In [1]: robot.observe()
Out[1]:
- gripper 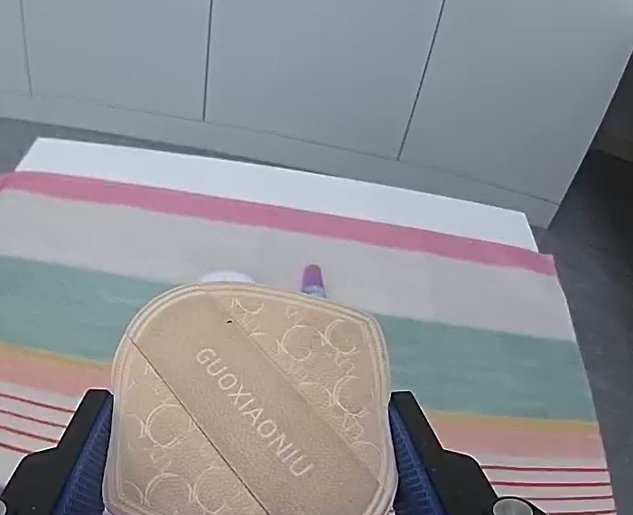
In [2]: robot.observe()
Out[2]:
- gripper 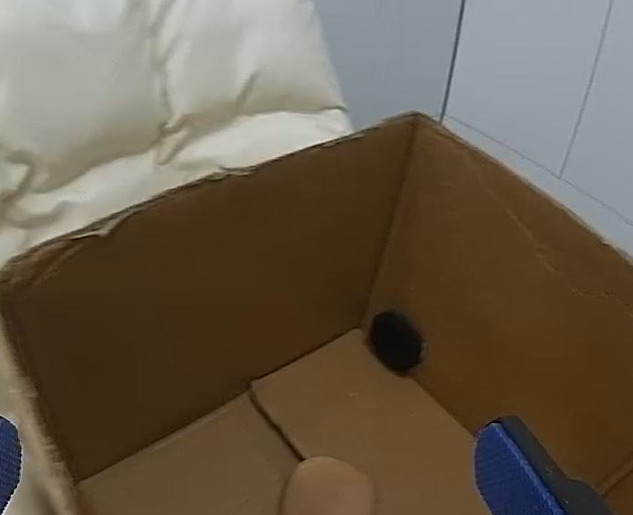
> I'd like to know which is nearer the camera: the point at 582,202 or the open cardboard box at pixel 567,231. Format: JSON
{"result": "open cardboard box at pixel 567,231"}
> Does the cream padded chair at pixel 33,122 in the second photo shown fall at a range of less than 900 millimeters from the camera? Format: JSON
{"result": true}
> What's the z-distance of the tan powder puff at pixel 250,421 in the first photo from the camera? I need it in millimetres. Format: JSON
{"result_mm": 107}
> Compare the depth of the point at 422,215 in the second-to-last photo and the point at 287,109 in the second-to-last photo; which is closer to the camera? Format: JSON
{"result": "point at 422,215 in the second-to-last photo"}
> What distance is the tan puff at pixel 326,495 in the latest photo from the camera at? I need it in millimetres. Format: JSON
{"result_mm": 357}
